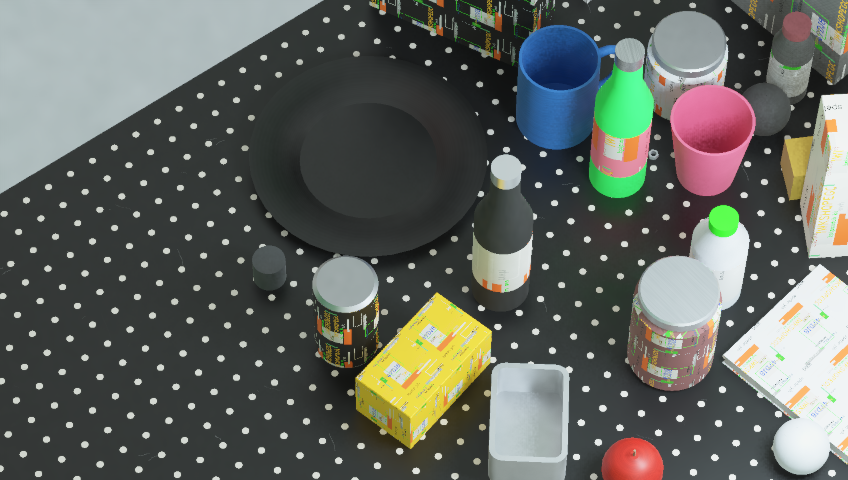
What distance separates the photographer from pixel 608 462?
323.0 cm

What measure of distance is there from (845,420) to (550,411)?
11.73 inches

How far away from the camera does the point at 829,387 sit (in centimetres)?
331.0

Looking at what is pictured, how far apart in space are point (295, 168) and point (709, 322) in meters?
0.501

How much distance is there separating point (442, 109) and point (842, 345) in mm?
502

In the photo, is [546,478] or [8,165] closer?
[546,478]

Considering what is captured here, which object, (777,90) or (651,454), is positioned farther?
(777,90)

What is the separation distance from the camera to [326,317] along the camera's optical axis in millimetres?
3255

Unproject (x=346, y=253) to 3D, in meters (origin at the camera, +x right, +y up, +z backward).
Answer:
(-0.081, -0.014, -3.391)

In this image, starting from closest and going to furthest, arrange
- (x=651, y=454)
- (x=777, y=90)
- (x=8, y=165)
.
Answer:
(x=651, y=454) → (x=777, y=90) → (x=8, y=165)

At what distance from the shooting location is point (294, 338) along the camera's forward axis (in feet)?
11.006

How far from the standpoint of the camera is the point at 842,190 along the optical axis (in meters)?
3.296

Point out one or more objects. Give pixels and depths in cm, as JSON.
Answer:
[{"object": "plate", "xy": [368, 156], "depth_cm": 346.6}, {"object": "cylinder", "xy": [269, 268], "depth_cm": 335.8}]

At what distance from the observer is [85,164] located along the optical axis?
346.3cm

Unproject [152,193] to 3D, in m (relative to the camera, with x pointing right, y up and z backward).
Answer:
(-0.287, 0.049, -3.445)

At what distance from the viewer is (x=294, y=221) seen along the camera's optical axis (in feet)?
11.195

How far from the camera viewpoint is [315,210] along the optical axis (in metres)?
3.425

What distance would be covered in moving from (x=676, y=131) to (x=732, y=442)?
1.083ft
